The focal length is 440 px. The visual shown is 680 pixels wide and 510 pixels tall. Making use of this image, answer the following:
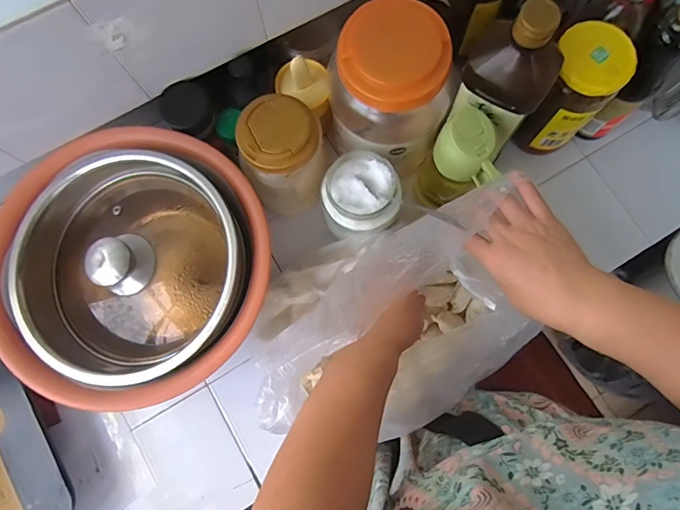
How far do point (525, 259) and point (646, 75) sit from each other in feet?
0.963

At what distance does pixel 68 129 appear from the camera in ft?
1.612

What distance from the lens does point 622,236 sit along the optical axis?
1.978 ft

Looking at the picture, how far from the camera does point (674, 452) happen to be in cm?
24.8

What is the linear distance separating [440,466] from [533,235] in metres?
0.204

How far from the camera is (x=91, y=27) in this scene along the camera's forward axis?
0.388 metres

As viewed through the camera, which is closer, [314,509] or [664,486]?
[664,486]

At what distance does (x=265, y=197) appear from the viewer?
0.595 metres

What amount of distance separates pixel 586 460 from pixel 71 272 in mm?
519

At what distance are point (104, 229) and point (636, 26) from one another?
65.9 cm

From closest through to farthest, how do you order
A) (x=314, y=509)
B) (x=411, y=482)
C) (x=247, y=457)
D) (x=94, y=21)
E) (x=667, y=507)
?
1. (x=667, y=507)
2. (x=314, y=509)
3. (x=411, y=482)
4. (x=94, y=21)
5. (x=247, y=457)

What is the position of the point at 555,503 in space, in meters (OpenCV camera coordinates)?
(0.132, 0.151, 0.262)

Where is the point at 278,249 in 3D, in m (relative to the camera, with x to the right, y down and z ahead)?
(-0.082, -0.007, 0.599)

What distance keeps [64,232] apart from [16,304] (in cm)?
8.5

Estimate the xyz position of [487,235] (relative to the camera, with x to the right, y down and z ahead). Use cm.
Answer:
(14.0, -1.8, 40.7)

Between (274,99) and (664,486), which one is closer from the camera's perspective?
(664,486)

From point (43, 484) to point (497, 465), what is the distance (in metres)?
0.495

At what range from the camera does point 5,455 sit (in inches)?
20.00

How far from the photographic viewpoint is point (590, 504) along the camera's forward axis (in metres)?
0.252

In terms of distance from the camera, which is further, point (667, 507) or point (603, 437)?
point (603, 437)

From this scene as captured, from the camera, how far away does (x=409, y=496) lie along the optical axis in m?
0.317

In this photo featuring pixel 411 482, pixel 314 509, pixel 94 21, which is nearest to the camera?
pixel 314 509

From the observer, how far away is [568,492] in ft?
0.870
